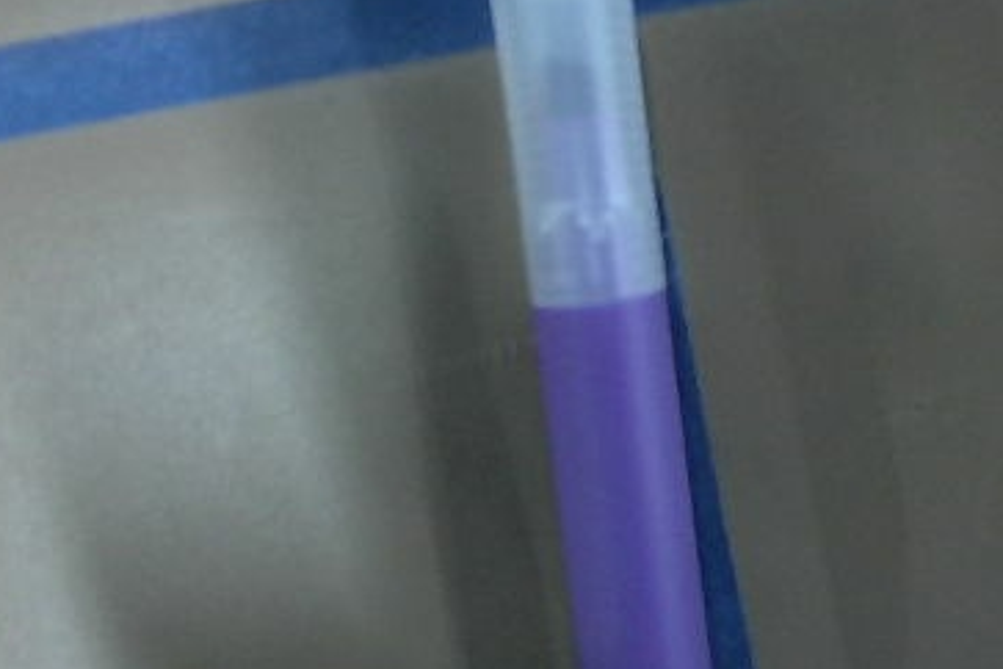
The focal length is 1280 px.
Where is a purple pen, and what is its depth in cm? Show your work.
Position in the image: (567, 56)
Edge pixels: (556, 491), (687, 475)
Apparent size = sqrt((687 - 556)^2 + (491 - 475)^2) = 132 px
Actual size: about 1.5 cm
Distance = focal length * actual size / apparent size = 1280 * 1.5 / 132 = 14.5 cm
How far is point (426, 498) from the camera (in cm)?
15.5
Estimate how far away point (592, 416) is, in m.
0.142
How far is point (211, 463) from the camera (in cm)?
15.1
